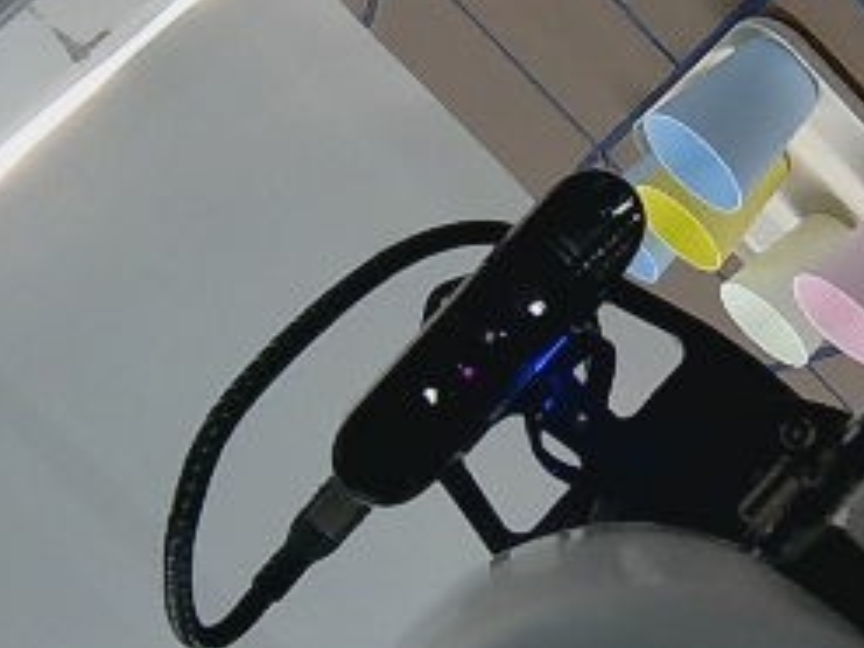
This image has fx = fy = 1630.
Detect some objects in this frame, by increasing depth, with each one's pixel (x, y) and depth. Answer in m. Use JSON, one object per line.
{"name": "blue plastic cup", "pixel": [729, 124], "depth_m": 0.943}
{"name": "yellow plastic cup", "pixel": [697, 232], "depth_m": 1.064}

